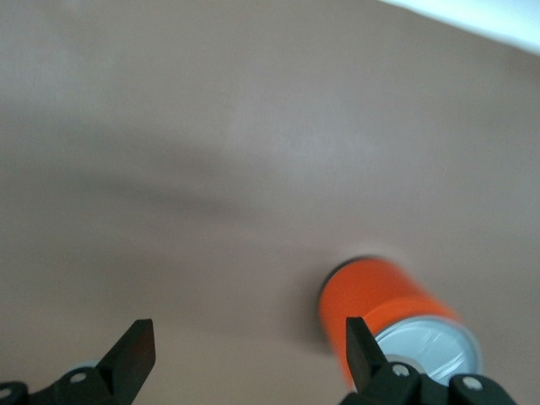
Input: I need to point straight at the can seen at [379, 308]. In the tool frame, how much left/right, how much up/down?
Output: It's 158 millimeters to the right and 113 millimeters down in the gripper's frame.
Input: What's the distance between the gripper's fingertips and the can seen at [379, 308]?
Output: 327 millimeters, roughly.
